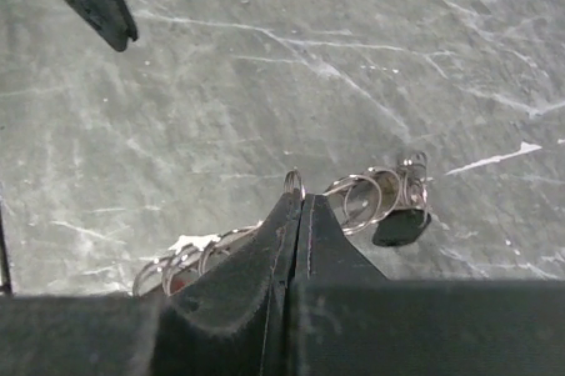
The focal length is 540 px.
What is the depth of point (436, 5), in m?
0.521
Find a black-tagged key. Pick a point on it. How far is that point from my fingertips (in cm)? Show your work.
Where the fingertips would meet: at (306, 208), depth ≈ 14.9 cm
Black-tagged key: at (400, 229), depth ≈ 41.7 cm
Ahead = object depth − fingertip depth = 41.7 − 14.9 = 26.8 cm
Right of the fingertips ≈ 6.2 cm
Down from the fingertips ≈ 5.0 cm
Total distance = √(ahead² + right² + down²) = √(26.8² + 6.2² + 5.0²) = 28.0 cm
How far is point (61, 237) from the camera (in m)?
0.371
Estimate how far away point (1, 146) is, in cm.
38.4
